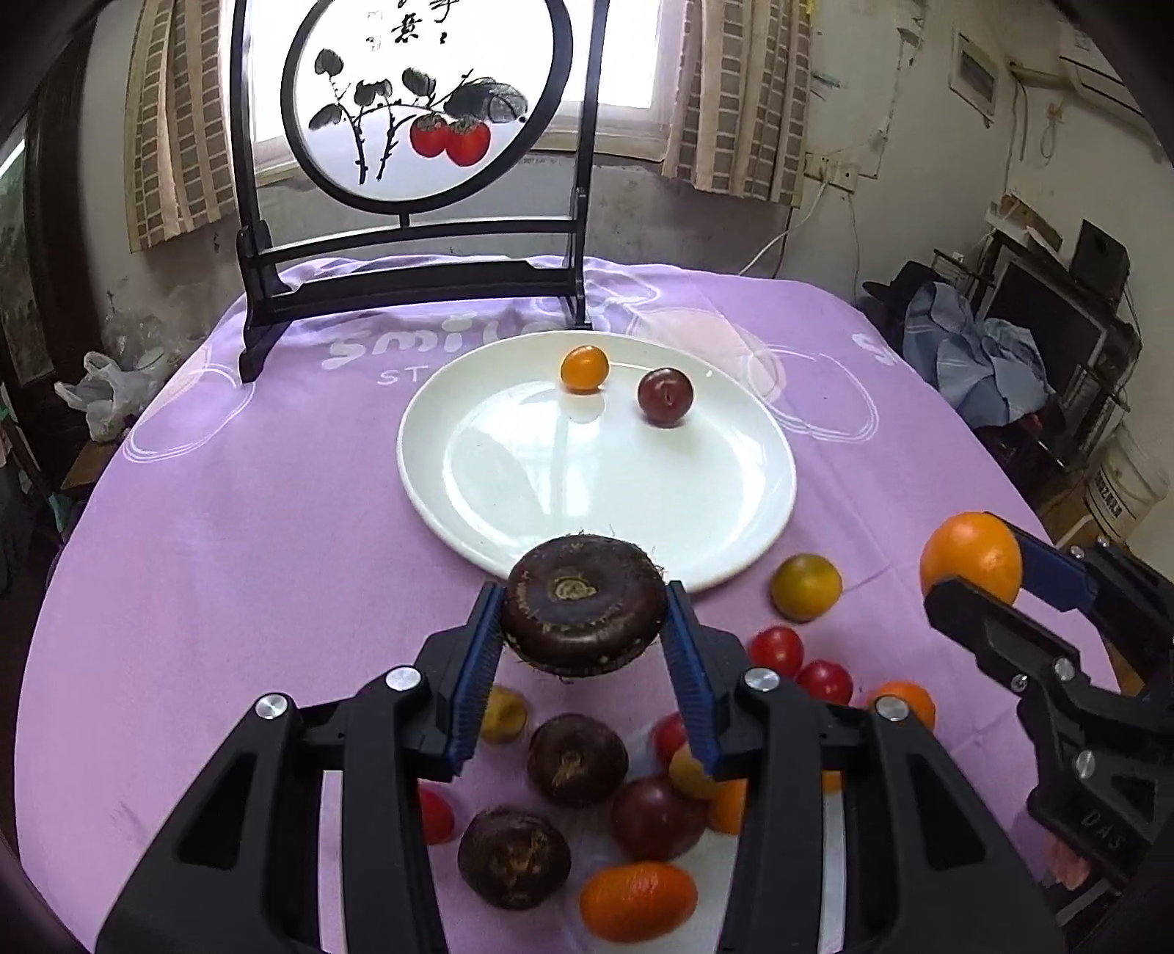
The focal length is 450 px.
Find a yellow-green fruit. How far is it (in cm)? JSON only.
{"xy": [805, 585], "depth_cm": 21.7}
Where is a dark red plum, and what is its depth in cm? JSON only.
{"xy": [664, 398], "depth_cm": 31.1}
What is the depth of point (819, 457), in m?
0.325
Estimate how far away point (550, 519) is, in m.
0.262
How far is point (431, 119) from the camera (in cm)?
28.1
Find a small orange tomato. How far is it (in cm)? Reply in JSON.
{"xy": [584, 367], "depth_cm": 33.7}
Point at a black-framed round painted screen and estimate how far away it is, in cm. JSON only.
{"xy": [418, 110], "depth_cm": 27.4}
